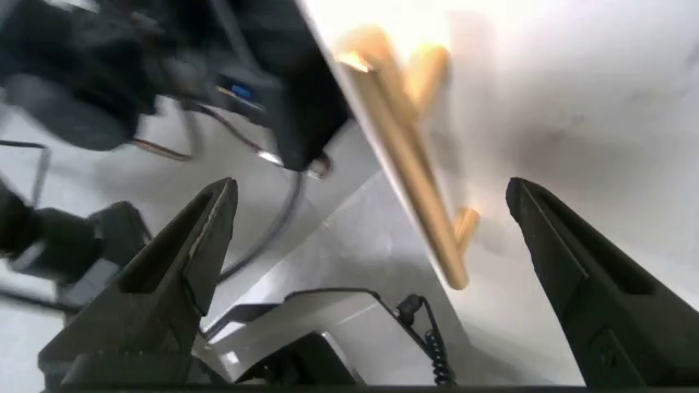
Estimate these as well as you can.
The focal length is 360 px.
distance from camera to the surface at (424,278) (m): 0.783
